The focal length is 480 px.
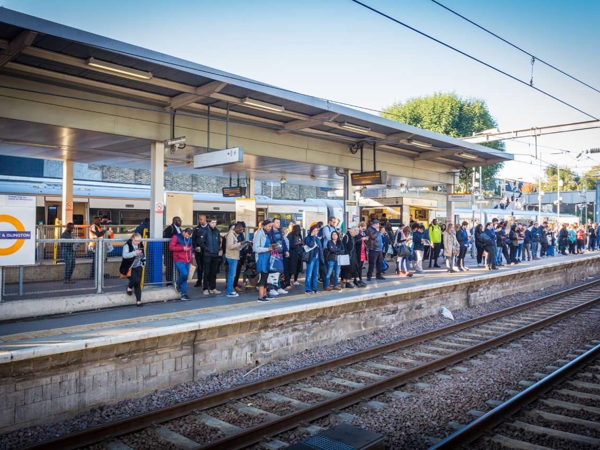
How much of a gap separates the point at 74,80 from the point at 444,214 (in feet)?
87.3

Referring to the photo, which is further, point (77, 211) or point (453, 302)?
point (77, 211)

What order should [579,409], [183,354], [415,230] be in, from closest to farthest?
[579,409] → [183,354] → [415,230]

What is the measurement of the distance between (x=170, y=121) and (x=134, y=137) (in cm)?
101

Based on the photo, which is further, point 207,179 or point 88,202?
point 207,179

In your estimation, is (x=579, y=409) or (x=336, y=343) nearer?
(x=579, y=409)

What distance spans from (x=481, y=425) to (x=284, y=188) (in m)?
41.4

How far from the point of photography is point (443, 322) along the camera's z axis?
1197cm

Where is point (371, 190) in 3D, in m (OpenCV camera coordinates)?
(5.31, -2.57, 35.28)

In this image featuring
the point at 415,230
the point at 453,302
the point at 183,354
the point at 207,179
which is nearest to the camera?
the point at 183,354

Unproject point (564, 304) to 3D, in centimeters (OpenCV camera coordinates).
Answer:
(795, 239, 1422)

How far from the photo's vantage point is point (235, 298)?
34.1ft

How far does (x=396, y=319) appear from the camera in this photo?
1141cm

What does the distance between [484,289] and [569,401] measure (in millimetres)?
8526

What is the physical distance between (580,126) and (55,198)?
19712 mm

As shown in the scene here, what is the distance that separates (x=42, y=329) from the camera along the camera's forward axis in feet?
23.4

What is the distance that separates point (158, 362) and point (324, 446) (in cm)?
381

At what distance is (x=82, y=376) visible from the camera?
6271 millimetres

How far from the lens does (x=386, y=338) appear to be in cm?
1033

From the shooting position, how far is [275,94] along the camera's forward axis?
35.8 feet

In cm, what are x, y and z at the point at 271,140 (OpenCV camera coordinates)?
(-86, -256, 1446)

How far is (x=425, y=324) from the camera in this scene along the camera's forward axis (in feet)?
38.2

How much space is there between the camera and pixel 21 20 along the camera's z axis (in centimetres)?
735
